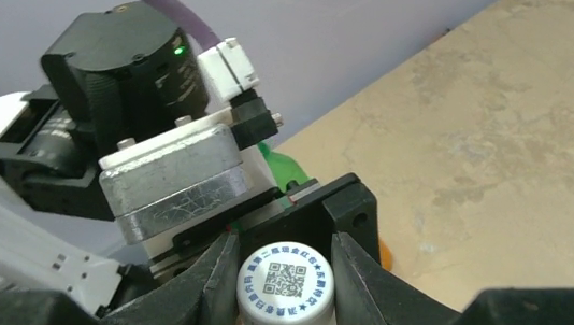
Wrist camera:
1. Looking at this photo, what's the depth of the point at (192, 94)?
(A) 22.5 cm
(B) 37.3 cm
A
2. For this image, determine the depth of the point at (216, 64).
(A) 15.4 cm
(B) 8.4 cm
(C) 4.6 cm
A
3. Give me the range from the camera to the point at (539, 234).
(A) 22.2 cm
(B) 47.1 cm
B
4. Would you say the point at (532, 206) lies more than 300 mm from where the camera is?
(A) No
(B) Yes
B
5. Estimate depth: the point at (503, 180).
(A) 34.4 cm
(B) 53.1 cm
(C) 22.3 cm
B
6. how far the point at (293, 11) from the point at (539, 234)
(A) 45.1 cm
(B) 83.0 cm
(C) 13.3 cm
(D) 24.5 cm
A
